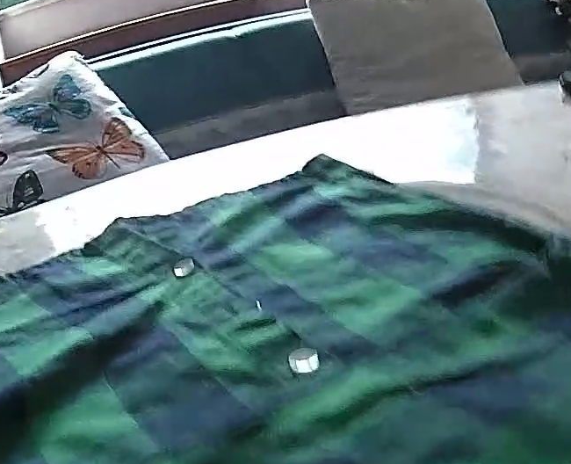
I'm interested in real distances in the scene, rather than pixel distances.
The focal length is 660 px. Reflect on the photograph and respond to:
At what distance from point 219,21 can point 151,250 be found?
203.9cm

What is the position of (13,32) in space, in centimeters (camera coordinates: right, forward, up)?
(-103.5, 237.1, 84.6)

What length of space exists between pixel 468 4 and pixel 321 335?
1919 mm

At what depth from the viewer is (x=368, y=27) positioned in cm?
191.5

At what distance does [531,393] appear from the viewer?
218mm

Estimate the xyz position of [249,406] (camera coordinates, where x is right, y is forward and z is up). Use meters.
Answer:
(-0.014, 0.255, -0.070)

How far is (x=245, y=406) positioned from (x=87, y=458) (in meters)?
0.067

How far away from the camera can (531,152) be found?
0.512 meters

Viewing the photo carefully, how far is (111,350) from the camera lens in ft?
1.029

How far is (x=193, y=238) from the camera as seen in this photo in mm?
437

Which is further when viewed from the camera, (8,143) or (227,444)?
(8,143)

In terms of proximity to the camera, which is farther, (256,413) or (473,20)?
(473,20)

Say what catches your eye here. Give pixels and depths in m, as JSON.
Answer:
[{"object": "shirt", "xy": [301, 411], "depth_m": 0.231}]

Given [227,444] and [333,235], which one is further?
[333,235]

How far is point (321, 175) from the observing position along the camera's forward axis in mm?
505

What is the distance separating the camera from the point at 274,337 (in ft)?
0.987

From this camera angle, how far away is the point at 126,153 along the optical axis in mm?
1654

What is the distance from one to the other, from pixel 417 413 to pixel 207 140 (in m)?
1.806
